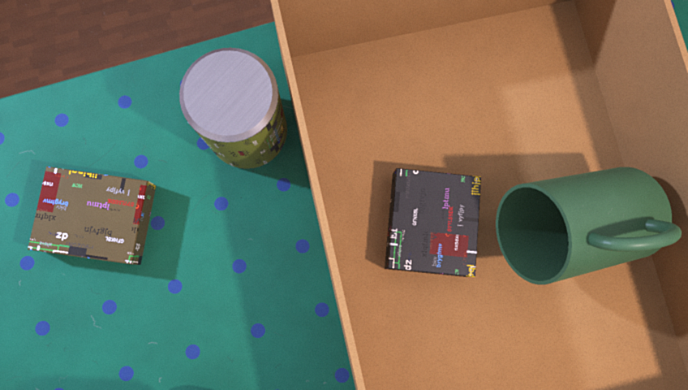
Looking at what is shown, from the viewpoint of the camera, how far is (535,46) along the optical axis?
54.4cm

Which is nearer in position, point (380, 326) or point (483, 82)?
point (380, 326)

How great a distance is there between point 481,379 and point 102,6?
4.755 feet

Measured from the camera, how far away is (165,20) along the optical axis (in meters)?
1.513

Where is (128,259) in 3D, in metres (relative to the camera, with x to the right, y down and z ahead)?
(-0.185, 0.055, 0.478)

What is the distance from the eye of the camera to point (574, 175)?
45.1cm

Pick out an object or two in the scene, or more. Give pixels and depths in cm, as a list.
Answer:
- mug [586, 223]: 40.8 cm
- box [92, 215]: 48.2 cm
- can [234, 106]: 41.4 cm

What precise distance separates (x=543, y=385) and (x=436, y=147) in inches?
9.25

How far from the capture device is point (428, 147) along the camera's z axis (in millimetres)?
525

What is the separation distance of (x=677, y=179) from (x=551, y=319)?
16.0 centimetres

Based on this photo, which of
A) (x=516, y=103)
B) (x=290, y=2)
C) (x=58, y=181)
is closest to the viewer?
(x=290, y=2)

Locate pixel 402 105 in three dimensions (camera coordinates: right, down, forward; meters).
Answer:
(0.056, -0.085, 0.531)

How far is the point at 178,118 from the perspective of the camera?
0.524 m

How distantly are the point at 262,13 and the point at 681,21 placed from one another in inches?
45.91

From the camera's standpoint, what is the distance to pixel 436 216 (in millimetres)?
487

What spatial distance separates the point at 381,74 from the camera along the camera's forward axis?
0.534m

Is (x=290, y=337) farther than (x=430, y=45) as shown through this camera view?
No

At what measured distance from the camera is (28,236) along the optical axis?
50.3cm
